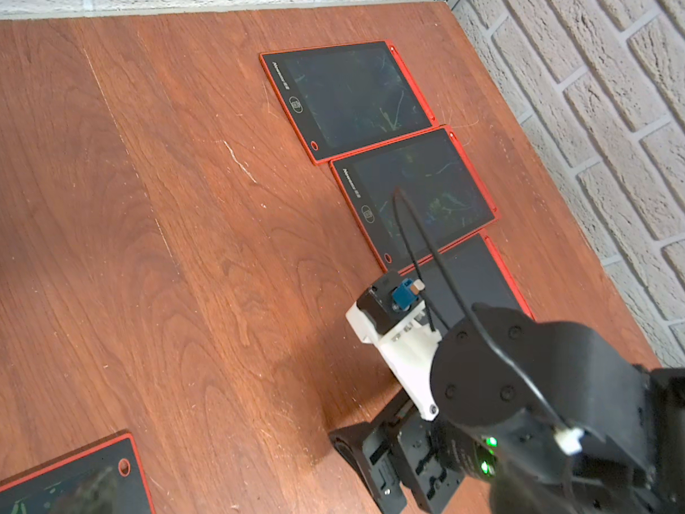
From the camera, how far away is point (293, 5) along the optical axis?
1.686ft

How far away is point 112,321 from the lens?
0.923ft

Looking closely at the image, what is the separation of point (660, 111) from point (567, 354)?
0.546m

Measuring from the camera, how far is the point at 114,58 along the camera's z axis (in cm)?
35.0

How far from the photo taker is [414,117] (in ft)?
1.708

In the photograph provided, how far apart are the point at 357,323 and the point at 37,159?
29.3 centimetres

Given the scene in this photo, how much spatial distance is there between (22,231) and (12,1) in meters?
0.220

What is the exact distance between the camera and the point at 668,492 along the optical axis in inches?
6.56

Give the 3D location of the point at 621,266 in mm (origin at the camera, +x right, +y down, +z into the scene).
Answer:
(433, 15, 637)

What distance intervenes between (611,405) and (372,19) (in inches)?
21.61

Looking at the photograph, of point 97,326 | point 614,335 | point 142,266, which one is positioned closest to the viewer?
point 97,326

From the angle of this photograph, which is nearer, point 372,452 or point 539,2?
point 372,452

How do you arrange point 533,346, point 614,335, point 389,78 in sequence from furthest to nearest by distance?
1. point 614,335
2. point 389,78
3. point 533,346

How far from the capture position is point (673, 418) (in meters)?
0.178

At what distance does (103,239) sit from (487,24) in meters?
0.679

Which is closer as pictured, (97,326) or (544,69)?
(97,326)

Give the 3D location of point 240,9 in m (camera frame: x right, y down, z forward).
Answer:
(-0.123, -0.276, 0.444)

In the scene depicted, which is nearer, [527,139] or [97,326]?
[97,326]

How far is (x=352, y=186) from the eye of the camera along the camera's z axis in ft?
1.409

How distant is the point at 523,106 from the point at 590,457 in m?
0.620

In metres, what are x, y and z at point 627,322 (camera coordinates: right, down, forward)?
(0.416, 0.090, 0.598)

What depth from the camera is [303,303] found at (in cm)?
36.1

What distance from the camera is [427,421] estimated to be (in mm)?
288
